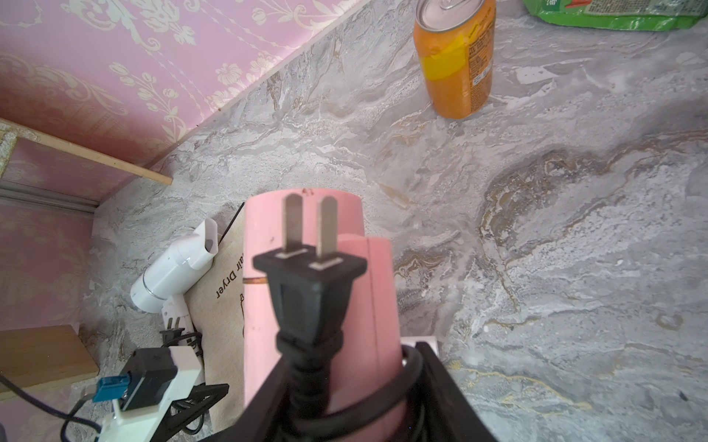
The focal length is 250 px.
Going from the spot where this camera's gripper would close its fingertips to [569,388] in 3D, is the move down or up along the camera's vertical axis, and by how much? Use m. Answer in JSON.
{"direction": "down", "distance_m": 0.081}

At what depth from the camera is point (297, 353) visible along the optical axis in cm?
6.0

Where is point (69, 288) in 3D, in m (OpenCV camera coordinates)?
(-0.718, 0.170, 0.625)

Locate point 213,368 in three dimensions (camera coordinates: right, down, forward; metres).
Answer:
(-0.200, 0.201, 0.352)

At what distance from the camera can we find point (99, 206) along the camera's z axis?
0.67 meters

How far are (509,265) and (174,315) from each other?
452mm

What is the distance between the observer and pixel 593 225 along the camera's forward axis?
0.22 m

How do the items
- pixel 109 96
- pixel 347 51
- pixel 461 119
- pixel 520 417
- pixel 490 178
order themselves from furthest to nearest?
pixel 109 96 → pixel 347 51 → pixel 461 119 → pixel 490 178 → pixel 520 417

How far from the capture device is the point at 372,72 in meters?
0.36

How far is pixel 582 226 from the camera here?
0.727 ft

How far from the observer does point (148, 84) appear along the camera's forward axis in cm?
46.1

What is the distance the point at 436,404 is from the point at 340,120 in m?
0.35

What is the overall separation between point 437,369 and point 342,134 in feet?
1.07

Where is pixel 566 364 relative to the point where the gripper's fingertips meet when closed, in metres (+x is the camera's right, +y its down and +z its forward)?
(0.176, 0.065, 0.112)

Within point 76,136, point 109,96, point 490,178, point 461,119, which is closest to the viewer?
point 490,178

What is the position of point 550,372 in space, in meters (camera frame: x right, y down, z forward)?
(0.166, 0.124, 0.210)

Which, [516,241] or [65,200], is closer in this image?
[516,241]

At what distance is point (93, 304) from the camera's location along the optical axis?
1.865 ft

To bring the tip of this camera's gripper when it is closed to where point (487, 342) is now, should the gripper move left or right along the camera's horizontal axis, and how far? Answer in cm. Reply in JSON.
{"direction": "right", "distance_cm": 12.5}

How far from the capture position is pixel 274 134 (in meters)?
0.42

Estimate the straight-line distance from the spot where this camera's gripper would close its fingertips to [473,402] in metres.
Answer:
0.20

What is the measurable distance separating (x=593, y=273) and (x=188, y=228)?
58.2 cm

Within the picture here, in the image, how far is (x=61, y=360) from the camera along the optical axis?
491 millimetres

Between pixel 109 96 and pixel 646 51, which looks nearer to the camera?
pixel 646 51

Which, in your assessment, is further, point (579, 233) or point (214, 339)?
point (214, 339)

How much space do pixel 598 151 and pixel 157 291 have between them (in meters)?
0.57

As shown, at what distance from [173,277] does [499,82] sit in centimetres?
49.8
